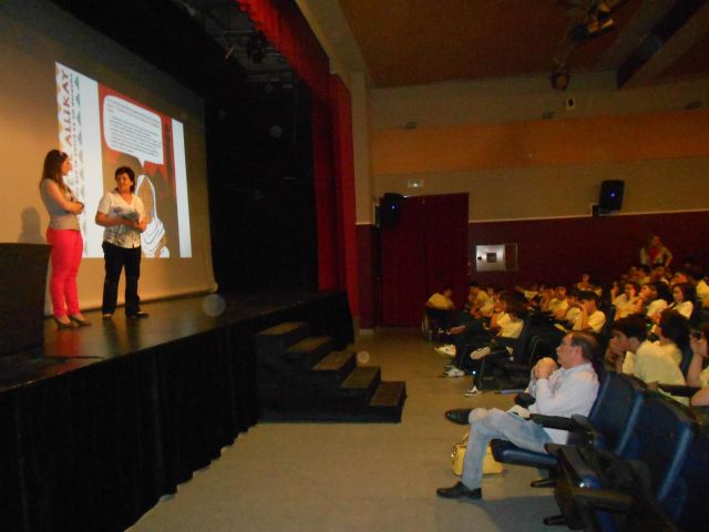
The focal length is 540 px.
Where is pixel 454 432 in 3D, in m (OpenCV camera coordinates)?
(0.75, 1.25, 4.06)

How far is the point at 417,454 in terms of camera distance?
3.64 meters

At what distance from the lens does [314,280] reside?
32.0 feet

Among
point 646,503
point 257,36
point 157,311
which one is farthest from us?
point 257,36

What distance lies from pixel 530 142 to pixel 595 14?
173 inches

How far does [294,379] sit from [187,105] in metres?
5.30

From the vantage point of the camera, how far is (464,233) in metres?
10.6

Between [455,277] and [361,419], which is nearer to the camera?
[361,419]

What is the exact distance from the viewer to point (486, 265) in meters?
10.8

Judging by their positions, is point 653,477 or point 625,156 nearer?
point 653,477

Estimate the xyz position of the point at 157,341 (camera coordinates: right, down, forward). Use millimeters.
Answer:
(-1166, 450, 3203)

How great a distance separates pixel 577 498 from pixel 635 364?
213cm

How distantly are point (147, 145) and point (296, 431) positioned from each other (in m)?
4.27

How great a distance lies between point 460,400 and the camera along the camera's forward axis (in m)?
4.99

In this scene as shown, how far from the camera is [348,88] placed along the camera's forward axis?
31.6ft

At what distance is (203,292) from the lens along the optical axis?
27.4 feet

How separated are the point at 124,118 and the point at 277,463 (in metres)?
4.46

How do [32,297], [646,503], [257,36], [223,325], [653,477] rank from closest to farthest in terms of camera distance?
1. [646,503]
2. [653,477]
3. [32,297]
4. [223,325]
5. [257,36]

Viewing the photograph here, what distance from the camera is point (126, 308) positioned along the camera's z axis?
4746 mm

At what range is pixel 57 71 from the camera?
17.0 ft

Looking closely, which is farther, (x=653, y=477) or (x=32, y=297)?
(x=32, y=297)

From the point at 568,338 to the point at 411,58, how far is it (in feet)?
23.8

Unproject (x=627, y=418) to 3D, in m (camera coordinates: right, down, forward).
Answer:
(1.08, 0.60, 2.14)
